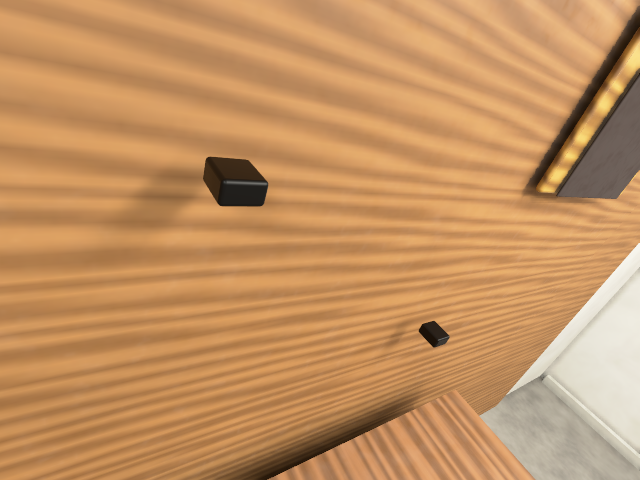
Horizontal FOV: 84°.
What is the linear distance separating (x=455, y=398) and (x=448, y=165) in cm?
92.0

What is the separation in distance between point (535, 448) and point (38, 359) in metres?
3.51

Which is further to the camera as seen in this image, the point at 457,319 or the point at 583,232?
the point at 583,232

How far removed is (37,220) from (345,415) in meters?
1.04

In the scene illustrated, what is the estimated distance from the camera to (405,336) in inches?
40.40

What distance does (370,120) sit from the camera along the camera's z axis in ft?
1.69

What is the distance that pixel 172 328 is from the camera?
0.55 meters

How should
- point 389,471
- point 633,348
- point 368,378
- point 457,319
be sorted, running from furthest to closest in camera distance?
point 633,348
point 457,319
point 368,378
point 389,471

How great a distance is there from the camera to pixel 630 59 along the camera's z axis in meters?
0.70

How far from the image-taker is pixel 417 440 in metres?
1.05

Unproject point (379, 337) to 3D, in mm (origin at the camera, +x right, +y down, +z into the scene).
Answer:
(158, 260, 943)

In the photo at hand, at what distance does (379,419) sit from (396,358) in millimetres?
416

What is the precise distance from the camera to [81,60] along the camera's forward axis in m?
0.32

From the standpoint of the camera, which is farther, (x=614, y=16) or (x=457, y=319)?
(x=457, y=319)

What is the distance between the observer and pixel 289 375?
2.686 ft

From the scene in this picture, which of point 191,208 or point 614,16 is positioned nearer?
point 191,208

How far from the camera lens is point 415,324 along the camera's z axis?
101.3cm

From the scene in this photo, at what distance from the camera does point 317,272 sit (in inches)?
25.78

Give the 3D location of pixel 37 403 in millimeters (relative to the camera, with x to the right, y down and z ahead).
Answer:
(-403, 233, 505)

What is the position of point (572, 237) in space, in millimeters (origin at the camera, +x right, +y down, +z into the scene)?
(906, -9, 1271)

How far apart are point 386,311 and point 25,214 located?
28.55 inches

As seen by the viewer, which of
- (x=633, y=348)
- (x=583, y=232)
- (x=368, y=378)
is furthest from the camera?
(x=633, y=348)

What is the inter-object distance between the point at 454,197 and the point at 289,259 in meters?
0.38
